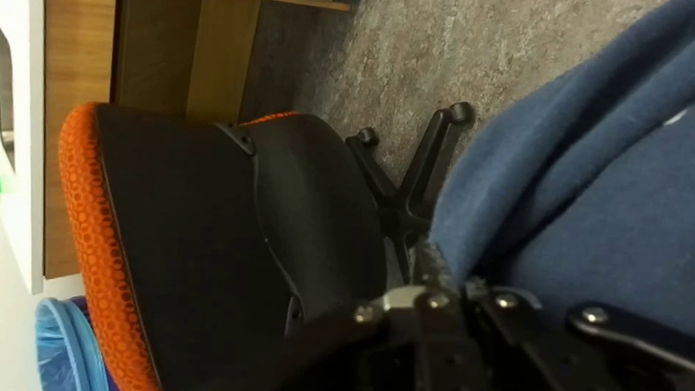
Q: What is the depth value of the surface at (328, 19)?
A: 154 cm
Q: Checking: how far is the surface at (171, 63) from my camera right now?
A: 160 cm
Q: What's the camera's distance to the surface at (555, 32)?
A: 106 cm
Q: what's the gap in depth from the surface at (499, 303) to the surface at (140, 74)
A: 136 cm
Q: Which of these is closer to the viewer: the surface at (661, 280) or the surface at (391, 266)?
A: the surface at (661, 280)
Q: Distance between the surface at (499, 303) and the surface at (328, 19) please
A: 151 cm
